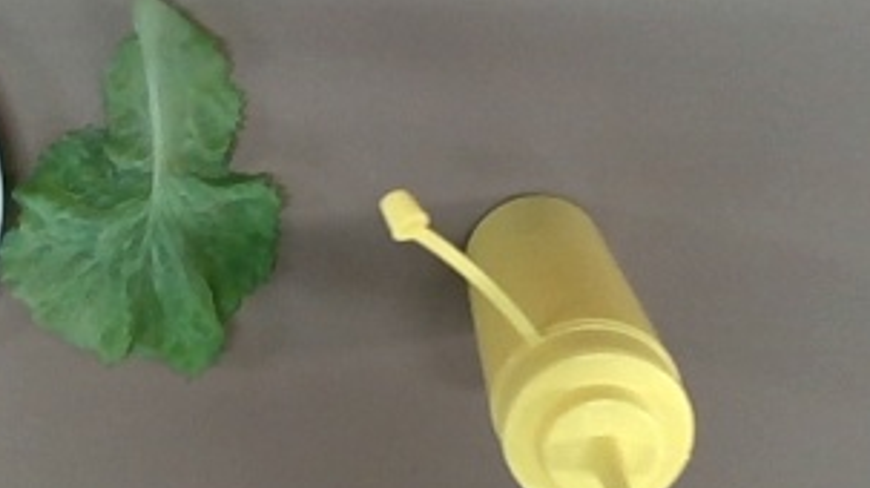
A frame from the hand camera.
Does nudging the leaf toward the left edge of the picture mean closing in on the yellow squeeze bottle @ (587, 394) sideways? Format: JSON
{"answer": "no"}
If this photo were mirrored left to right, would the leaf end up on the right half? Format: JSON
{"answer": "yes"}
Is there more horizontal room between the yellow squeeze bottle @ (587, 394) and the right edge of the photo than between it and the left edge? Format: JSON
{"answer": "no"}
